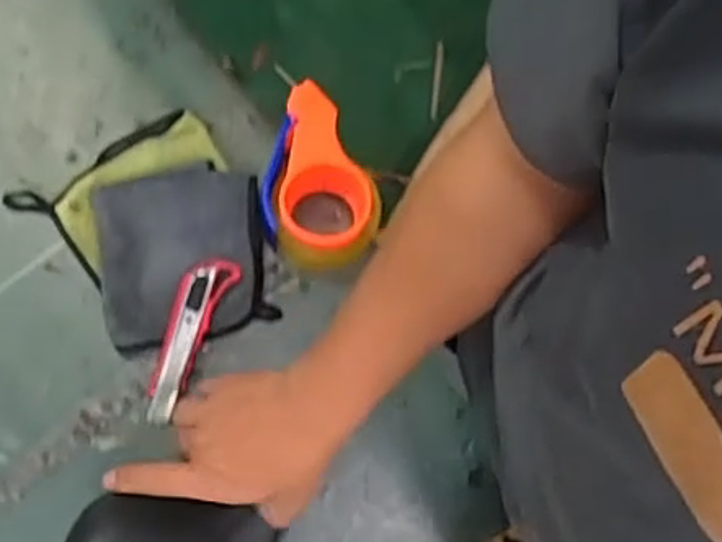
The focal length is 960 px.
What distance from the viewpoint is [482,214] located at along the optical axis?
54.2cm

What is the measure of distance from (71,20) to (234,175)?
232mm

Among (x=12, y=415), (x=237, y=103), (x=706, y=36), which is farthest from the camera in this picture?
(x=237, y=103)

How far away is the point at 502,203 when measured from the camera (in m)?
0.538

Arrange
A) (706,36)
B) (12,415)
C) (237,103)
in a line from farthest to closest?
(237,103) > (12,415) > (706,36)

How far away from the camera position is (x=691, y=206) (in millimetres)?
299

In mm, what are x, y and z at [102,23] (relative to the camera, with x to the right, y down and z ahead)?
(-254, -243, 912)

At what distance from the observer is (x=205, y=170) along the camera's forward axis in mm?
869

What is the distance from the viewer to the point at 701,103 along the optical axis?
11.13 inches

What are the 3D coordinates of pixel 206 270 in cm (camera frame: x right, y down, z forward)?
(-13.5, -0.2, 83.6)

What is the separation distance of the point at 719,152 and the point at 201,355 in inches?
25.04

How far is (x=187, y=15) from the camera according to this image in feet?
5.366

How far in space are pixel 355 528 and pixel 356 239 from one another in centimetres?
24.5

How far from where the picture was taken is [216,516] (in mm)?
729

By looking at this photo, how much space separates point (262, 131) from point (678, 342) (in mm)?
656

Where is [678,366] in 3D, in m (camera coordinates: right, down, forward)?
(0.100, 0.029, 0.315)

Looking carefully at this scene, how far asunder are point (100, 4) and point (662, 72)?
0.741 metres

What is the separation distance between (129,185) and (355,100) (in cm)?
91.7

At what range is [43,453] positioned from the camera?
2.725 feet

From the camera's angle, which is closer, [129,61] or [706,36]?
[706,36]

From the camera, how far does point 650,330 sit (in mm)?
328

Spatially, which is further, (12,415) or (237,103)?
(237,103)
